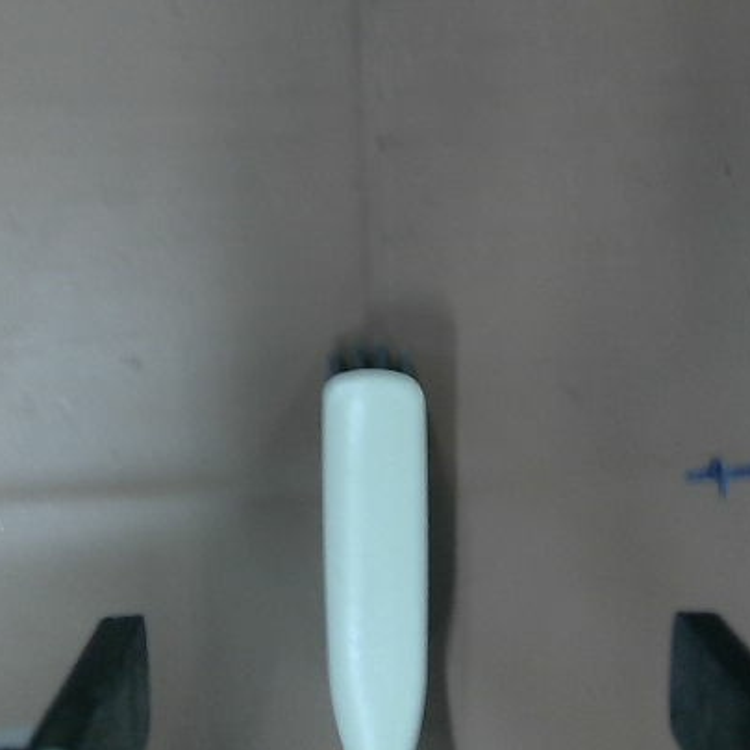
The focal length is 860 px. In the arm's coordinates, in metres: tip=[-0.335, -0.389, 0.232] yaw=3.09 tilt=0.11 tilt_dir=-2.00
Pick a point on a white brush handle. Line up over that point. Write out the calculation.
White brush handle: pixel (375, 408)
Where the gripper would land: (366, 465)
Gap right in the image: about 0.004 m
Gap up in the image: about 0.022 m
Image right, in the arm's axes = (cos(yaw), sin(yaw)) = (cos(3.09), sin(3.09)) = (-0.999, 0.052)
Image up, in the arm's axes = (-sin(yaw), cos(yaw)) = (-0.052, -0.999)
Move = gap right * image right + gap up * image up = 0.004 * (-0.999, 0.052) + 0.022 * (-0.052, -0.999) = (-0.005, -0.022) m
Goal = tip + move = (-0.335, -0.389) + (-0.005, -0.022) = (-0.340, -0.411) m
Length of the move = sqrt((-0.005)^2 + (-0.022)^2) = 0.023 m
Already lined up (within 0.02 m)? 0.023 >= 0.02, so no
